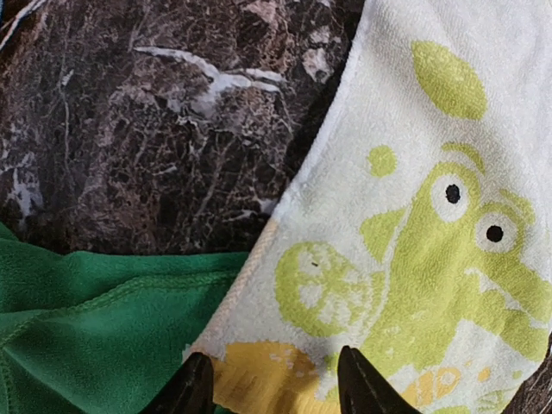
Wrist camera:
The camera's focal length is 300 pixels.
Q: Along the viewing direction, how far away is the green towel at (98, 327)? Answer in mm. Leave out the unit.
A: 101
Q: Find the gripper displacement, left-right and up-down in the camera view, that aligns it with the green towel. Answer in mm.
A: 73 left; 1 up
